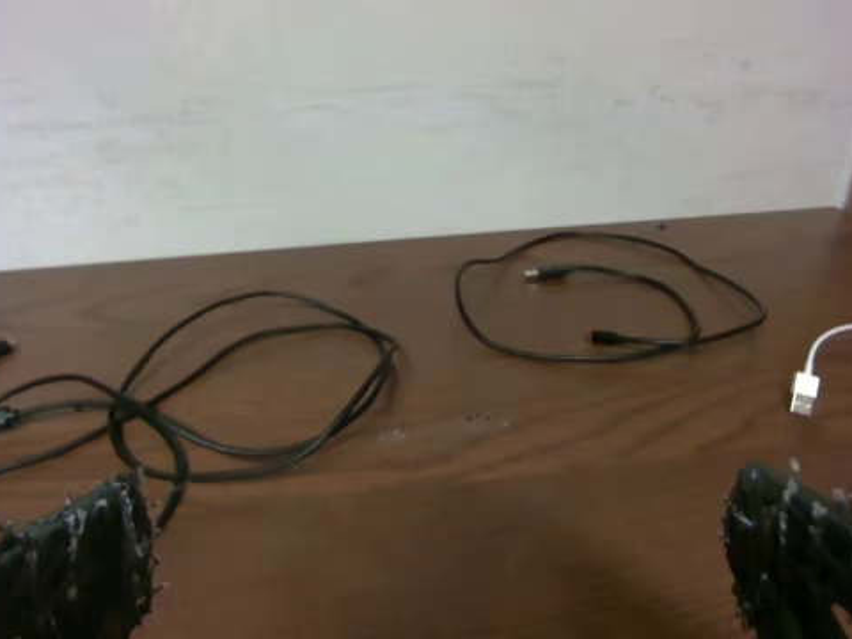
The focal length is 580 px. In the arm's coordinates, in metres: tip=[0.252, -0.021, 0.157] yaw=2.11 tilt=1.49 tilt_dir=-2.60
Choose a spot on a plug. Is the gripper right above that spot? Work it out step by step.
Plug: at (806, 384)
Going straight down, the gripper lands: below the picture
Error right in the picture ~ 0.231 m
Error up in the picture ~ 0.231 m
Picture right, in the arm's axes = (cos(yaw), sin(yaw)) = (cos(2.11), sin(2.11)) = (-0.513, 0.858)
Picture up, in the arm's axes = (-sin(yaw), cos(yaw)) = (-0.858, -0.513)
Move = error right * picture right + error up * picture up = 0.231 * (-0.513, 0.858) + 0.231 * (-0.858, -0.513) = (-0.317, 0.080) m
Goal = tip + move = (0.252, -0.021) + (-0.317, 0.080) = (-0.065, 0.059) m
Length of the move = sqrt((-0.317)**2 + 0.080**2) = 0.327 m
Lined up (within 0.02 m)? 0.327 >= 0.02, so no
